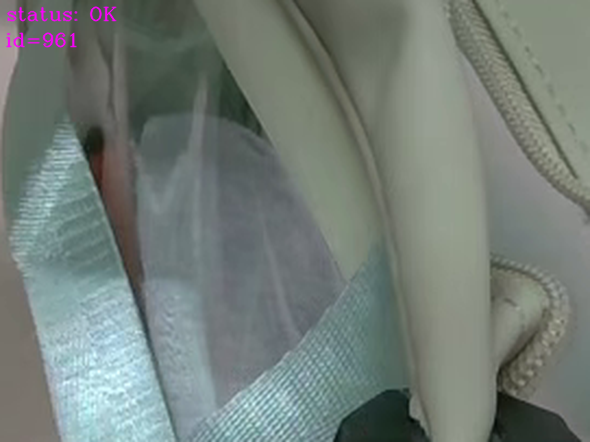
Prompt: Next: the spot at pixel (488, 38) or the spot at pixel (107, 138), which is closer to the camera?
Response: The spot at pixel (488, 38)

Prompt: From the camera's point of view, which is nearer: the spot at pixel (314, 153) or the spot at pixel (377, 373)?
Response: The spot at pixel (377, 373)

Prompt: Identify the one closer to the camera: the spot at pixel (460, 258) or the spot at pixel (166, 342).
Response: The spot at pixel (460, 258)

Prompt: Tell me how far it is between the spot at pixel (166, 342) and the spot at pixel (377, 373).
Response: 88 millimetres

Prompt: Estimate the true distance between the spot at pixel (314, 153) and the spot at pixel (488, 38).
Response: 27 millimetres

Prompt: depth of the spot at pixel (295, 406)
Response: 103 millimetres

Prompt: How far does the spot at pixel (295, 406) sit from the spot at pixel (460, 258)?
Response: 30 millimetres

